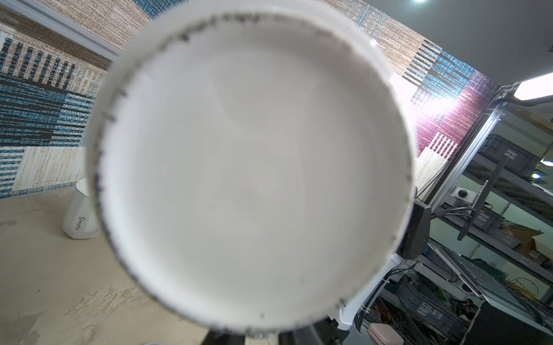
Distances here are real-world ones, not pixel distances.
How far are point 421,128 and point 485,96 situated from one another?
217 millimetres

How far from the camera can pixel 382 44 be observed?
0.666 m

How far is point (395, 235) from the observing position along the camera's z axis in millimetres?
62

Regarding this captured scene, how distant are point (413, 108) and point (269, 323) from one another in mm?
839

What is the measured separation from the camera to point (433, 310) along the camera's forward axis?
5.673ft

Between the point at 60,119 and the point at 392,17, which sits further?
the point at 392,17

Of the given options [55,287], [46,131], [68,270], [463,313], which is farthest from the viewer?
[463,313]

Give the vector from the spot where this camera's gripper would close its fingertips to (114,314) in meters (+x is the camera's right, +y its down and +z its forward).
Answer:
(-0.274, 0.202, 0.259)

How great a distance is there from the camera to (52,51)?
403 millimetres

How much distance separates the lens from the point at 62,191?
52.5cm

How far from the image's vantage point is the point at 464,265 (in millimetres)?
579

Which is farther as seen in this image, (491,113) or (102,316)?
(491,113)

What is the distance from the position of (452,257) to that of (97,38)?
1075mm

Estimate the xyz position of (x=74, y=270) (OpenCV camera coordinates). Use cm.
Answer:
(-37.3, 19.2, 37.7)

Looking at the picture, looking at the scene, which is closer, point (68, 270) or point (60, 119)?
point (68, 270)

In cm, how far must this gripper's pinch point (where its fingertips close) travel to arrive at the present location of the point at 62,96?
63.7

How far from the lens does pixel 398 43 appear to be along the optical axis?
26.02 inches

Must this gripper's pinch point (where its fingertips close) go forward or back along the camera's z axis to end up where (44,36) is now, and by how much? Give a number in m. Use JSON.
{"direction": "forward", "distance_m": 0.284}

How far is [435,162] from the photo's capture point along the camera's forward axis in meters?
0.690

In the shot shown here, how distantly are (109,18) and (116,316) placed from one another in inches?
23.72

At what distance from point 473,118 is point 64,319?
116.2 centimetres

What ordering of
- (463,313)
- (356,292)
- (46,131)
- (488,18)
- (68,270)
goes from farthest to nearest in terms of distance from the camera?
(463,313)
(488,18)
(46,131)
(68,270)
(356,292)

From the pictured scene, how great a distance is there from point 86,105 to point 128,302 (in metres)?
0.473

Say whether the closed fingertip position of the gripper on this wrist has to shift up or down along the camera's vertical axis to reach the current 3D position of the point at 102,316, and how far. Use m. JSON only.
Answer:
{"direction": "down", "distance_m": 0.197}

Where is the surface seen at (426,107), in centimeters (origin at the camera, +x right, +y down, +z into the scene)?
(56.3, -19.2, 67.4)

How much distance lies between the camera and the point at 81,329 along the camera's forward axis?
31.1cm

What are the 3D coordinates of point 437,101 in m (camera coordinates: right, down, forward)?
(0.598, -0.209, 0.669)
